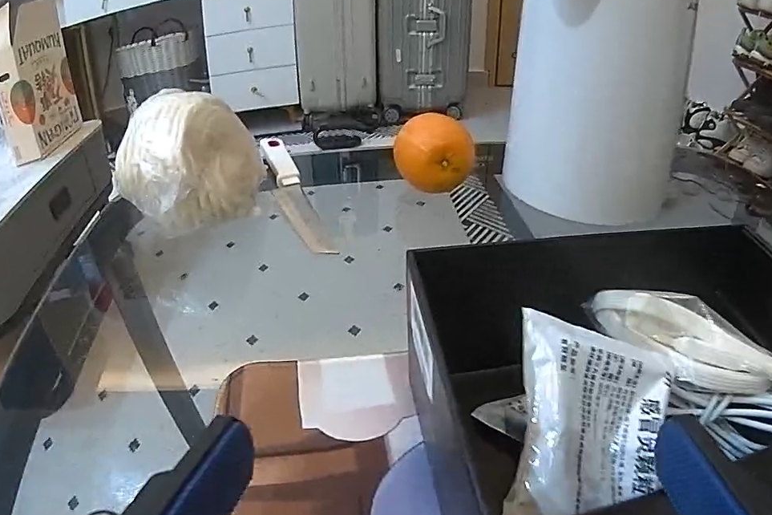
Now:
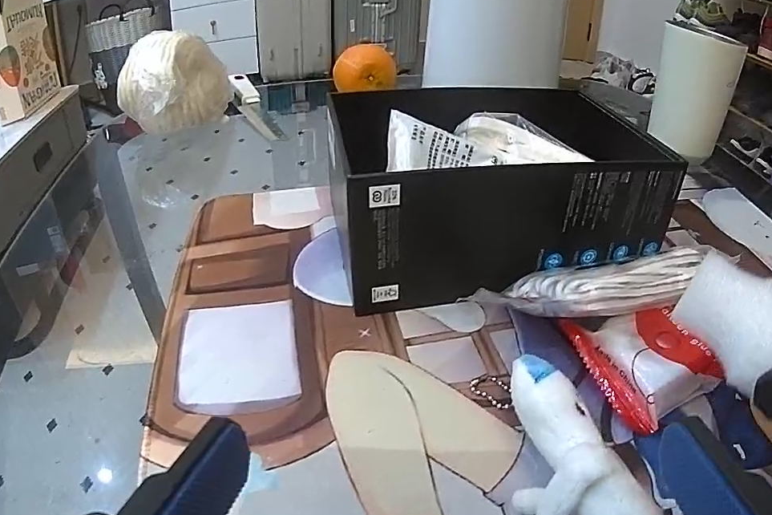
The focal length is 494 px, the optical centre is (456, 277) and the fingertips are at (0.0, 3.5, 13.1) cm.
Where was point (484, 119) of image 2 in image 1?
[644, 300]
